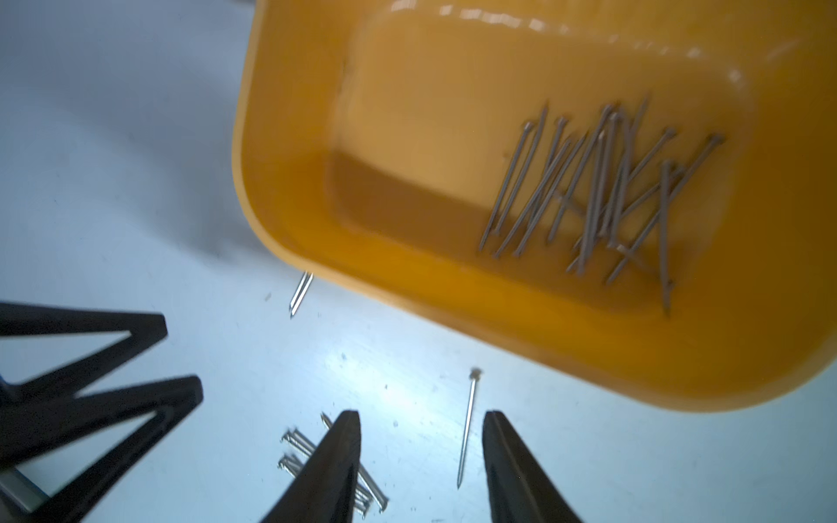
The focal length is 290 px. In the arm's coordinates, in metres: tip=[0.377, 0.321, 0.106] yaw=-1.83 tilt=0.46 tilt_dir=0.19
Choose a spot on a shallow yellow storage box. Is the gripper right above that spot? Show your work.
Shallow yellow storage box: at (390, 95)
Where the gripper would land: (451, 334)
Error right in the picture ≈ -0.040 m
Error up in the picture ≈ 0.140 m
Picture right, in the arm's axes = (cos(yaw), sin(yaw)) = (cos(-1.83), sin(-1.83)) = (-0.256, -0.967)
Picture up, in the arm's axes = (-sin(yaw), cos(yaw)) = (0.967, -0.256)
Move = error right × picture right + error up × picture up = -0.040 × (-0.256, -0.967) + 0.140 × (0.967, -0.256) = (0.146, 0.003) m
Target = tip + move = (0.377, 0.321) + (0.146, 0.003) = (0.523, 0.324) m
Length of the move = √(0.146² + 0.003²) = 0.146 m
Lined up (within 0.02 m)? 0.146 ≥ 0.02, so no
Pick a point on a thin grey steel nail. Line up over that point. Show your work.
Thin grey steel nail: at (527, 126)
Where the gripper would land: (451, 334)
Error right in the picture ≈ 0.041 m
Error up in the picture ≈ 0.118 m
Picture right, in the arm's axes = (cos(yaw), sin(yaw)) = (cos(-1.83), sin(-1.83)) = (-0.256, -0.967)
Picture up, in the arm's axes = (-sin(yaw), cos(yaw)) = (0.967, -0.256)
Move = error right × picture right + error up × picture up = 0.041 × (-0.256, -0.967) + 0.118 × (0.967, -0.256) = (0.104, -0.070) m
Target = tip + move = (0.377, 0.321) + (0.104, -0.070) = (0.481, 0.251) m
Length of the move = √(0.104² + (-0.070)²) = 0.125 m
Lined up before moving (within 0.02 m)? 0.125 ≥ 0.02, so no
